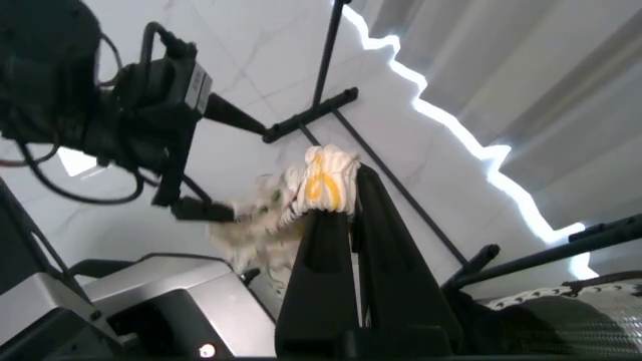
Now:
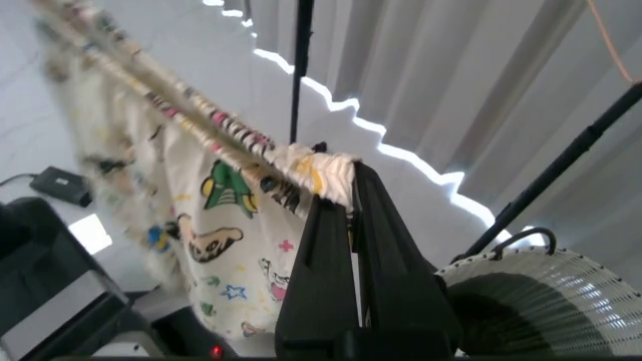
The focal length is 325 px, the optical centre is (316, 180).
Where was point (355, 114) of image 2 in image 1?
[393, 56]
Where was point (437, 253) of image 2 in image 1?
[463, 233]
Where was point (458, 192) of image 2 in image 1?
[500, 170]
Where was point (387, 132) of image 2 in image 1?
[428, 88]
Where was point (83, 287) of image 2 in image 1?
[28, 296]
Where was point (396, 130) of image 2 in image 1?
[439, 88]
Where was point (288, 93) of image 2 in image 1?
[316, 20]
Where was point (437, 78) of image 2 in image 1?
[514, 29]
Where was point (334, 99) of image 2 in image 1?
[371, 35]
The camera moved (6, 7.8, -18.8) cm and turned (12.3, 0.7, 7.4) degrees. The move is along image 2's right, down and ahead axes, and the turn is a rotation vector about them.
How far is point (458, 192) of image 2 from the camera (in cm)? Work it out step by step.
Match in image 1: (500, 170)
Lens distortion: small
Corrected for the turn = (500, 170) rotated by (-12.3, -0.7, -7.4) degrees = (498, 216)
Disparity in x = 498 - 458 = 40 px
Pixels from centre = 498 - 316 = 182 px
Depth = (focal length * move right - pixels from centre * move ahead) / disparity = (325 * 6 - 182 * (-18.8)) / 40 = (1950 - (-3421.6)) / 40 = 5371.6 / 40 = 134.3 cm
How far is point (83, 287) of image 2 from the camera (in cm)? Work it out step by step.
Match in image 1: (28, 296)
Lens distortion: small
Corrected for the turn = (28, 296) rotated by (-12.3, -0.7, -7.4) degrees = (9, 428)
Disparity in y = 428 - 287 = 141 px
Pixels from centre = 428 - 180 = 248 px
Depth = (focal length * move down - pixels from centre * move ahead) / disparity = (325 * 7.8 - 248 * (-18.8)) / 141 = (2535 - (-4662.4)) / 141 = 7197.4 / 141 = 51.0 cm
